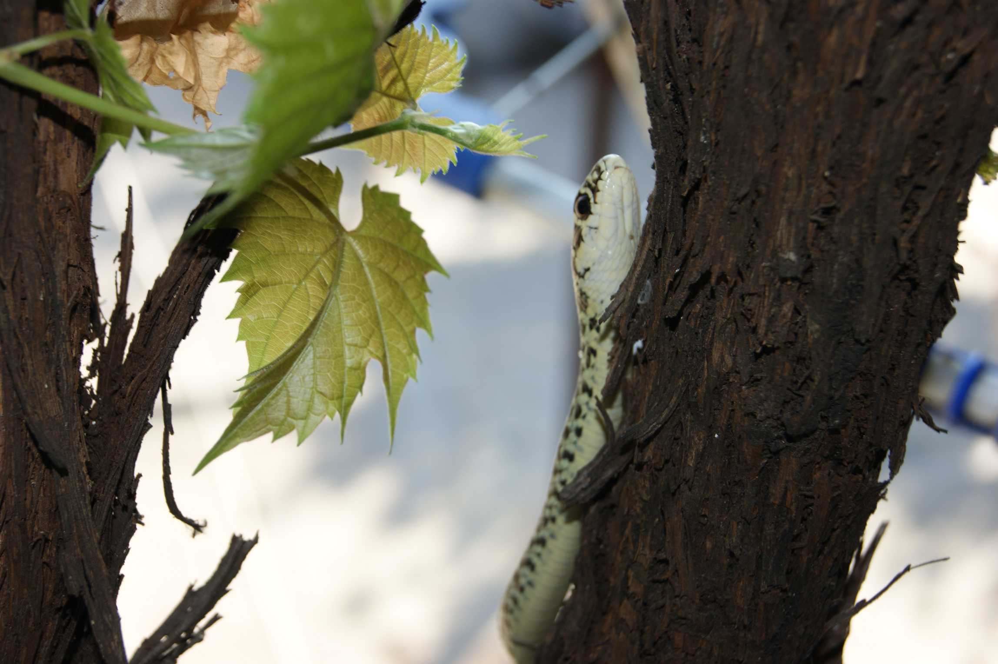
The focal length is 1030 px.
From this photo, how wide is the green serrated leaf near [321, 303]?
Answer: Around 5.0 cm, I'd say.
